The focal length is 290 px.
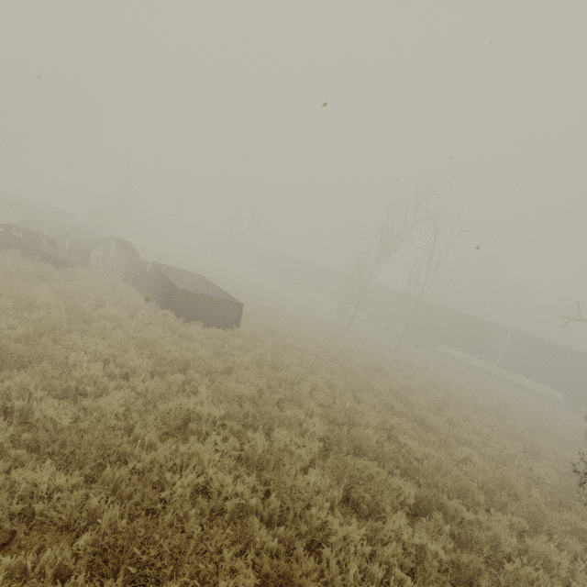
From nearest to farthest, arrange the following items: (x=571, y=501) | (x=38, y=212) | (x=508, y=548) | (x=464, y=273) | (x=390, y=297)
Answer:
(x=508, y=548) < (x=571, y=501) < (x=38, y=212) < (x=390, y=297) < (x=464, y=273)

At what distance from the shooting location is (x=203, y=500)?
392 cm

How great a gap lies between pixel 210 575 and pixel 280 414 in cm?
348

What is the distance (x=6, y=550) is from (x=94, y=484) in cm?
100

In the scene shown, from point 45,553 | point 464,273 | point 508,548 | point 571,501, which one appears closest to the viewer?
point 45,553

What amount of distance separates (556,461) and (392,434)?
7609mm

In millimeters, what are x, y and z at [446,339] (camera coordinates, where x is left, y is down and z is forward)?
(-15845, 4806, 30453)

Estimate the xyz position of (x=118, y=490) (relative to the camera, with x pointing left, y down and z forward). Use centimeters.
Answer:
(209, 236, 352)

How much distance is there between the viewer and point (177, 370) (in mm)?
7492

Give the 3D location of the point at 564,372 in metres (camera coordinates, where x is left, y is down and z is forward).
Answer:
(-23.16, 6.78, 25.08)

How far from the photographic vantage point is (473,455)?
8336 millimetres

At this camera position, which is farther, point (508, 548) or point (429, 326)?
point (429, 326)

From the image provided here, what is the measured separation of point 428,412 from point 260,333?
23.0ft

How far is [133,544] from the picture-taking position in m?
2.84

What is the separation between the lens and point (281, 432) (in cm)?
554

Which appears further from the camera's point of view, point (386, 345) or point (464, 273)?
point (464, 273)

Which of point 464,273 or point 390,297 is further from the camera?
point 464,273

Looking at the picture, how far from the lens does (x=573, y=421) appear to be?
2017 cm

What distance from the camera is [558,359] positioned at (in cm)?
2542
